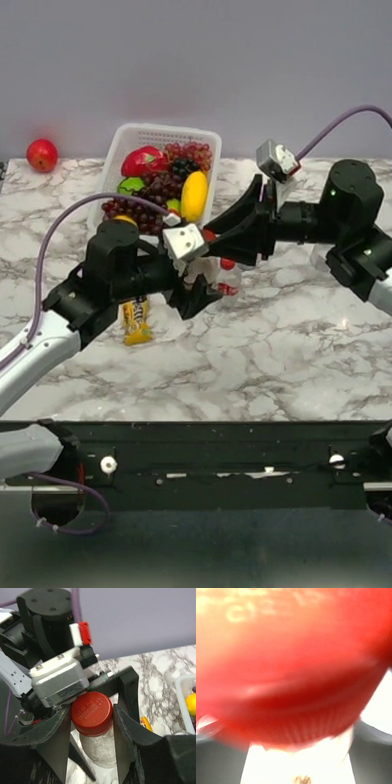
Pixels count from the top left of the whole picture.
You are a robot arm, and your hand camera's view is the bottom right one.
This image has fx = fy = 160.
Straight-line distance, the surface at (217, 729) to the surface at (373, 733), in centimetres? 8.7 centimetres
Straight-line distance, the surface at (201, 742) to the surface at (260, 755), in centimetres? 30.7 centimetres
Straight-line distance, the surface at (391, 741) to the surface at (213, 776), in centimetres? 9.1 centimetres
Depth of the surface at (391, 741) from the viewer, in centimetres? 6.6 centimetres
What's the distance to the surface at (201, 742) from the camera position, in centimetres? 7.8 centimetres
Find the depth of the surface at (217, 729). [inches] 3.6 inches
